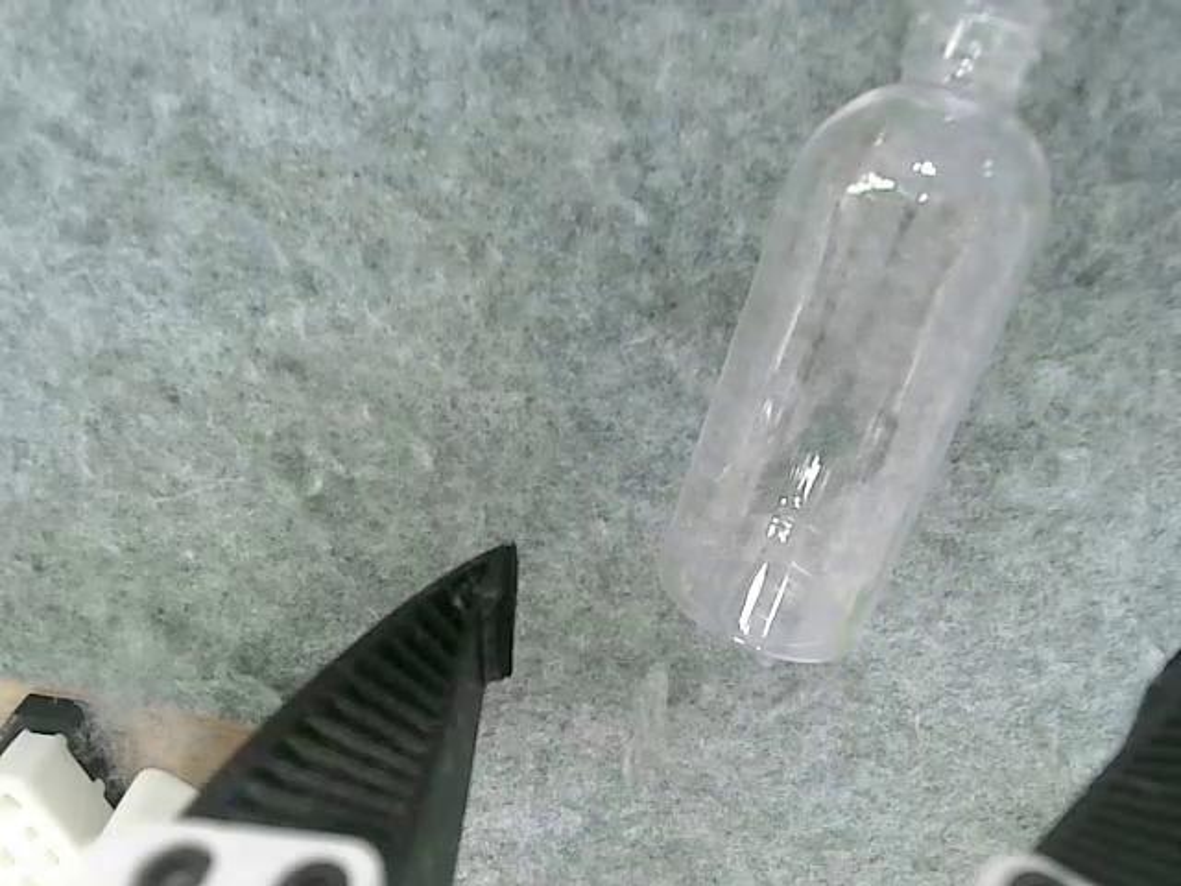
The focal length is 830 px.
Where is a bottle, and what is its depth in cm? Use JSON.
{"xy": [912, 213], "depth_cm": 16.3}
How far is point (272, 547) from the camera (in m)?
0.185
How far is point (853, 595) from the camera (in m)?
0.196
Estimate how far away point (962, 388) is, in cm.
17.7
